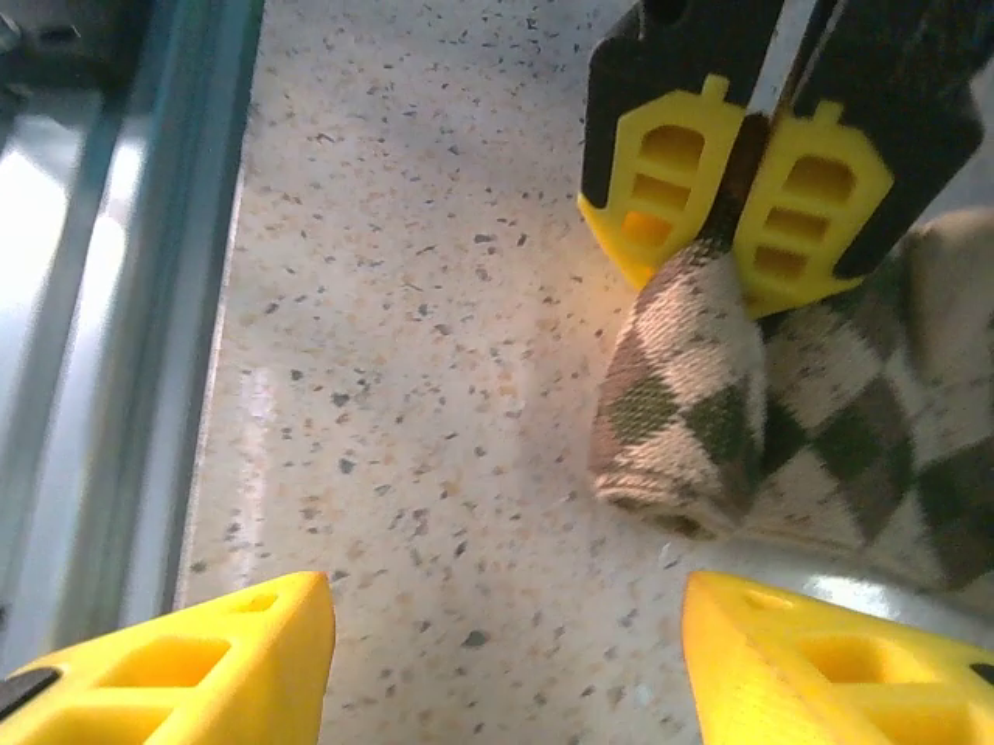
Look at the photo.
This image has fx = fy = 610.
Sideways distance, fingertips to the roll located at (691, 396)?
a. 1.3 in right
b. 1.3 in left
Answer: a
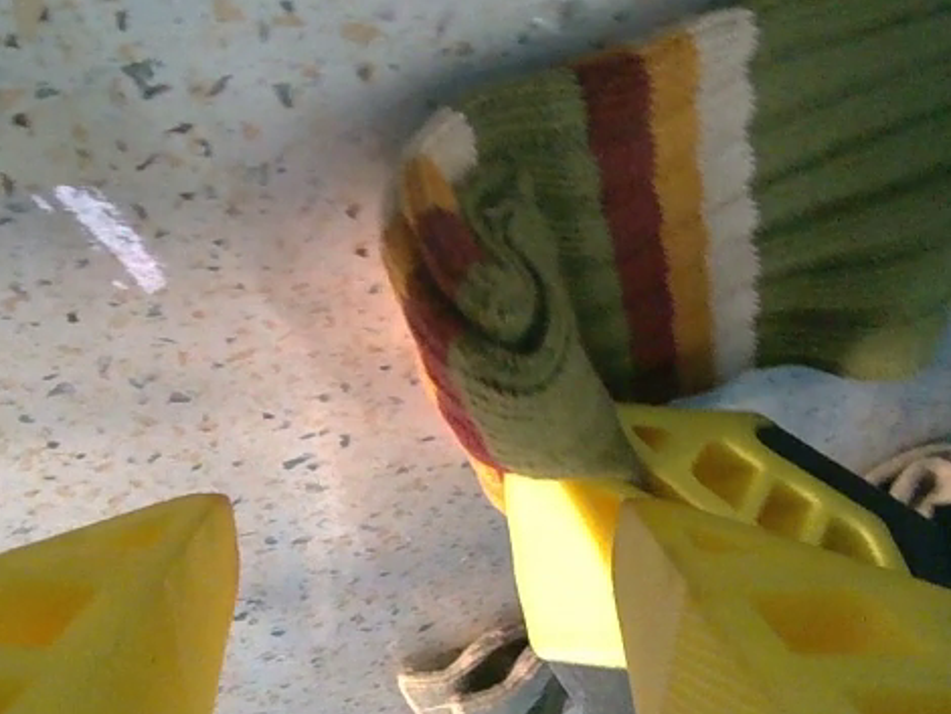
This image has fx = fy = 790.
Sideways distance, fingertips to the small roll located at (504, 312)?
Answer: 0.4 in right
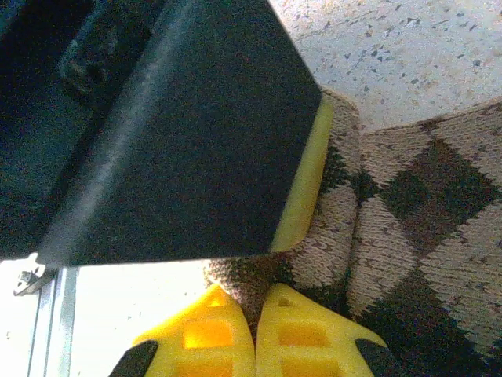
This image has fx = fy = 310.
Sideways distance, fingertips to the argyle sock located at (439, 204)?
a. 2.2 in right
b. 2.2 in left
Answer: a
